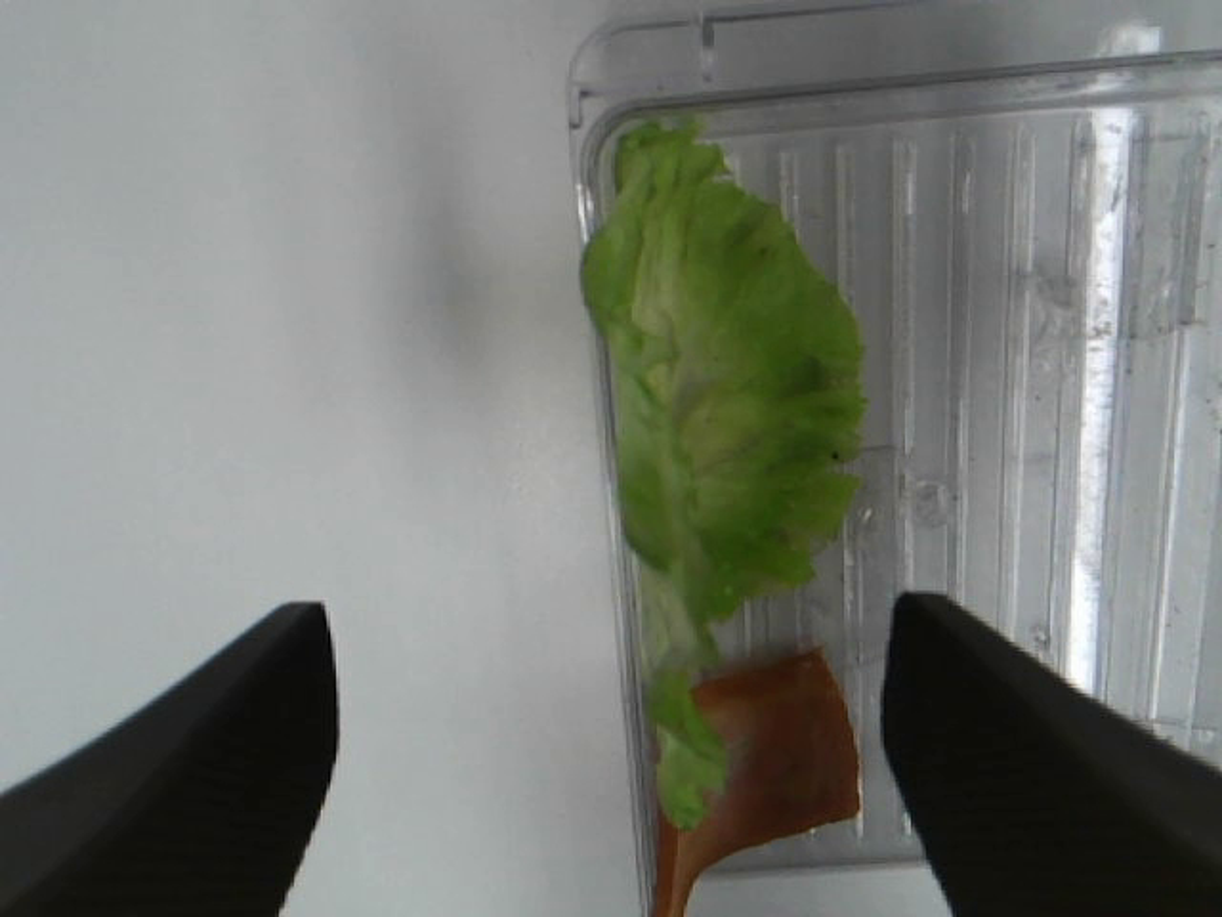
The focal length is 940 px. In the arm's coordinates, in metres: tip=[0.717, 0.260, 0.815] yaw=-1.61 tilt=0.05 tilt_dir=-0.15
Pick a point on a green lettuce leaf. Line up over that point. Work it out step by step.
Green lettuce leaf: pixel (716, 402)
Spot straight below the gripper: (599, 445)
Gap right in the picture ≈ 0.022 m
Gap up in the picture ≈ 0.014 m
Picture right, in the arm's axes = (cos(yaw), sin(yaw)) = (cos(-1.61), sin(-1.61)) = (-0.039, -0.999)
Picture up, in the arm's axes = (-sin(yaw), cos(yaw)) = (0.999, -0.039)
Move = gap right × picture right + gap up × picture up = 0.022 × (-0.039, -0.999) + 0.014 × (0.999, -0.039) = (0.013, -0.023) m
New position = tip + move = (0.717, 0.260) + (0.013, -0.023) = (0.730, 0.237) m
Length of the move = √(0.013² + (-0.023)²) = 0.026 m
Already lined up (within 0.02 m)? 0.026 ≥ 0.02, so no
